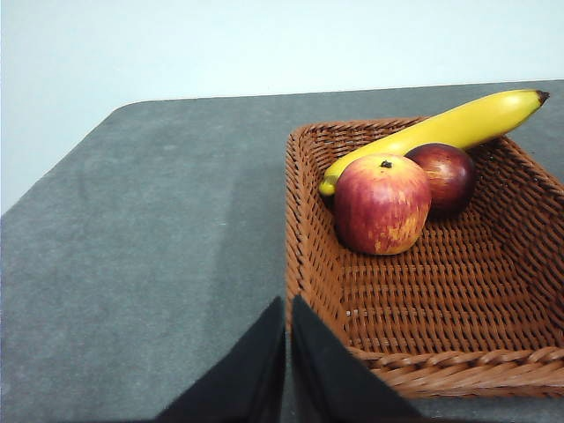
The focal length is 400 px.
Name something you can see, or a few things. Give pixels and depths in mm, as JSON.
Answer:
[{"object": "darker apple", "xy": [448, 174], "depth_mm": 308}, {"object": "banana", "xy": [441, 133], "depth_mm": 344}, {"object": "lighter apple", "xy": [382, 204], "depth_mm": 271}, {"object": "basket", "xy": [493, 291], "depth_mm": 275}]

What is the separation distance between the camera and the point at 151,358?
24.9 centimetres

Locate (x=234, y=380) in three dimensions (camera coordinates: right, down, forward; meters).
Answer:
(-0.010, 0.032, 0.077)

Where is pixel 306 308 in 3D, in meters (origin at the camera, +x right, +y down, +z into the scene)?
(0.005, 0.027, 0.110)

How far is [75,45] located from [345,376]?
0.725 m

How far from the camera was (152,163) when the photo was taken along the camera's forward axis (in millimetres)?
479

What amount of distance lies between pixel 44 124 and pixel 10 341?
554 mm

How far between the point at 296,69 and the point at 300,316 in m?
0.620

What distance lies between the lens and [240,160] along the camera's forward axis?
47.6 centimetres

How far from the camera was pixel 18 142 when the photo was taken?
28.13 inches

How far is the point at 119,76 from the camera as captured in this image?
2.178 feet

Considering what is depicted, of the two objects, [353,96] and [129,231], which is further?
[353,96]

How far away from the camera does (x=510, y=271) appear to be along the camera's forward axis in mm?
290

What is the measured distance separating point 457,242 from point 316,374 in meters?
0.275

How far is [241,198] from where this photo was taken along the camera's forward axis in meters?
0.403

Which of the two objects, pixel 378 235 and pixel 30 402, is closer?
pixel 30 402

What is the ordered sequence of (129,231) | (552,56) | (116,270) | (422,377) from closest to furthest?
(422,377)
(116,270)
(129,231)
(552,56)

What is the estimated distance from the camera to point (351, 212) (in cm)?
28.6
